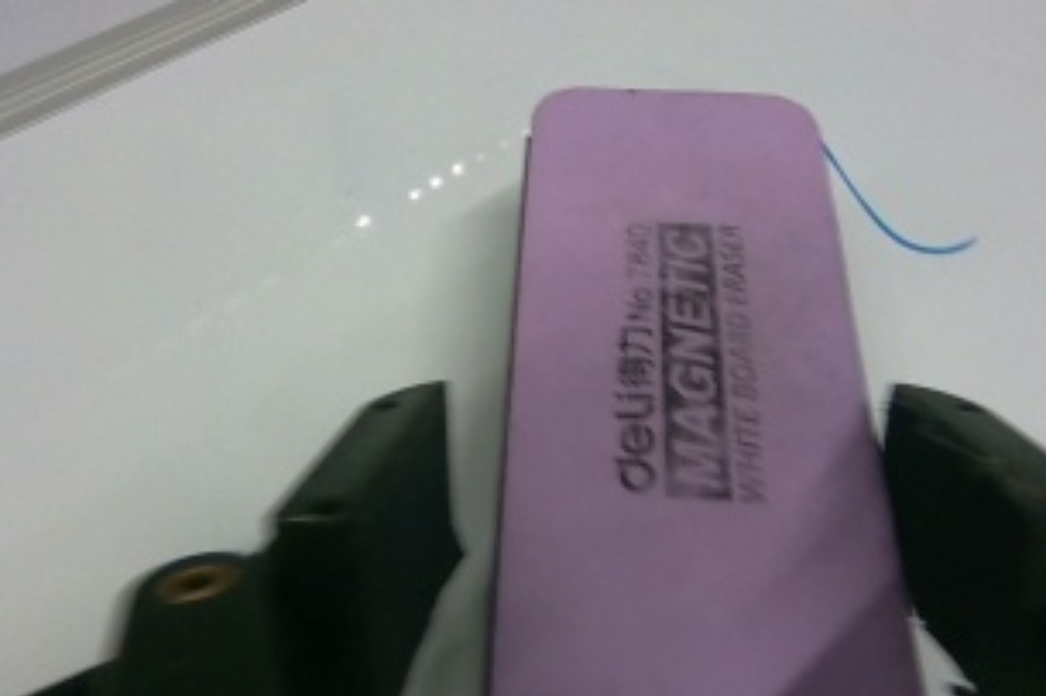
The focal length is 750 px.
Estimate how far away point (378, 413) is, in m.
0.090
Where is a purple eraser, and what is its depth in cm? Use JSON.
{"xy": [704, 653], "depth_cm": 7.9}
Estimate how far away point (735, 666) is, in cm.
7.8
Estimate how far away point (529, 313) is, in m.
0.095
